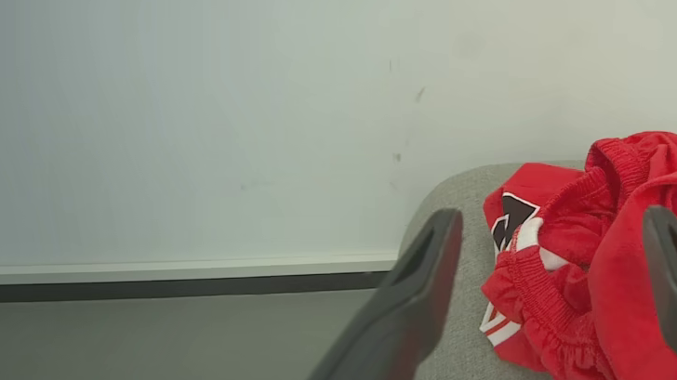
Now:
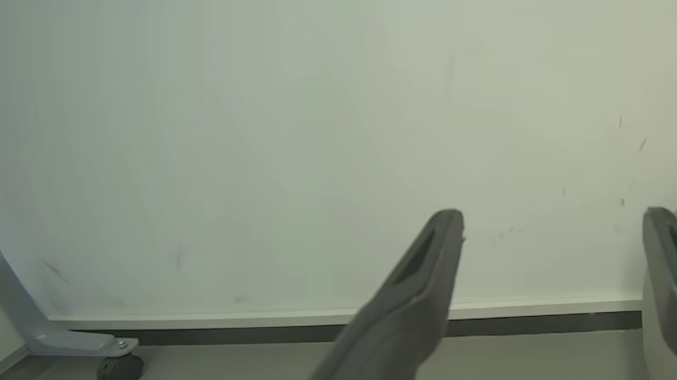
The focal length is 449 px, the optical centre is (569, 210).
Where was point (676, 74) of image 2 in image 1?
[455, 13]
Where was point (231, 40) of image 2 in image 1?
out of view
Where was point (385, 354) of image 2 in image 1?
on the gripper
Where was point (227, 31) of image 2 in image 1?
out of view
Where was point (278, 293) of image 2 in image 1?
out of view
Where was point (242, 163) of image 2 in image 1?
out of view
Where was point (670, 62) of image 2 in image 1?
out of view
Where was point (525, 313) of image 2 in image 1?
[284, 272]
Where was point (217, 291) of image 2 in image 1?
out of view
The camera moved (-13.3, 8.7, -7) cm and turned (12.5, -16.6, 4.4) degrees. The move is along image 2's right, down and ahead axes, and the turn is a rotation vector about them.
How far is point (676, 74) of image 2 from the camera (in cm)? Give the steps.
Match in image 1: (455, 13)
Lens distortion: small
Without the rotation = (455, 13) rotated by (-12.5, 16.6, -4.4) degrees = (581, 129)
Parallax in x = 581 - 676 = -95 px
Pixels from centre = 581 - 569 = 12 px
Depth = (focal length * move right - pixels from centre * move ahead) / parallax = (449 * (-13.3) - 12 * (-7)) / (-95) = (-5971.7 - (-84)) / (-95) = -5887.7 / (-95) = 62.0 cm
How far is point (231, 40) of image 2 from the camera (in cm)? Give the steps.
Match in image 1: out of view, so can't triangulate
Estimated depth: about 59.8 cm
